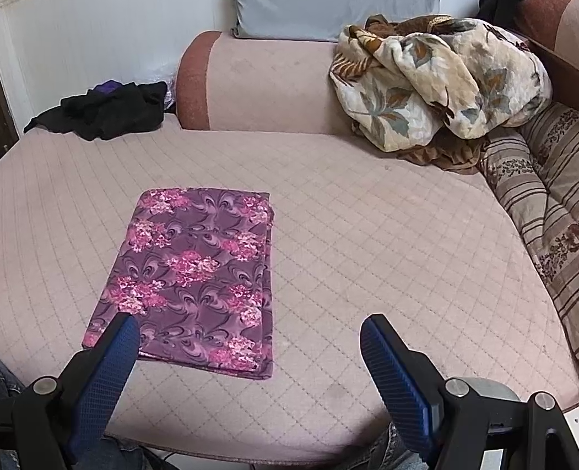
Input: distance from camera to the surface at x=177, y=405?
Output: 33 cm.
Input: quick check: the surface at x=231, y=49 or the surface at x=401, y=282 closer to cam?
Output: The surface at x=401, y=282.
Input: Estimate how far from the lens the surface at x=497, y=70 is.
Output: 56 cm.
